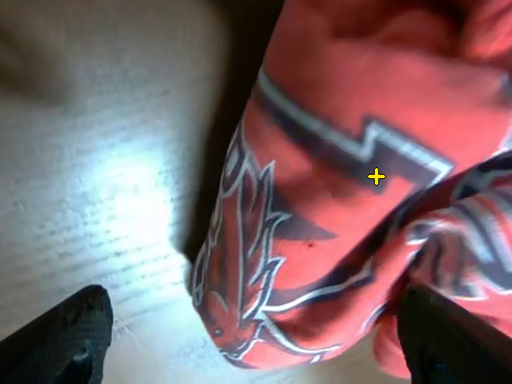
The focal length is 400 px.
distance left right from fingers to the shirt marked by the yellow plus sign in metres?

0.035 metres right

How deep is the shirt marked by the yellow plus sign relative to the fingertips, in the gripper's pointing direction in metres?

0.030 metres

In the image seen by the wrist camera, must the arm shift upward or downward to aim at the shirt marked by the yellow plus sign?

up

